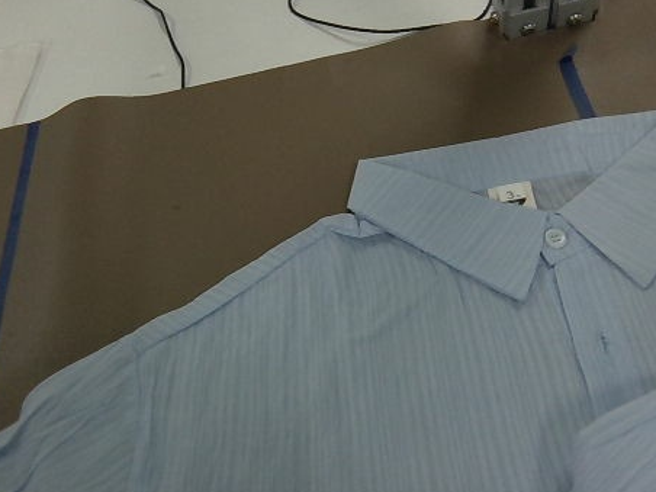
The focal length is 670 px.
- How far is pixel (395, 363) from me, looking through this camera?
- About 36.5 centimeters
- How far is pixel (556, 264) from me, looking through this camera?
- About 38.1 centimeters
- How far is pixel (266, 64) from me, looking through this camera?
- About 67.3 centimeters
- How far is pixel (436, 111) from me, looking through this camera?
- About 45.9 centimeters
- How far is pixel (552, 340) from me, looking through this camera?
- About 35.9 centimeters
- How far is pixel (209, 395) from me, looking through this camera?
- About 37.2 centimeters
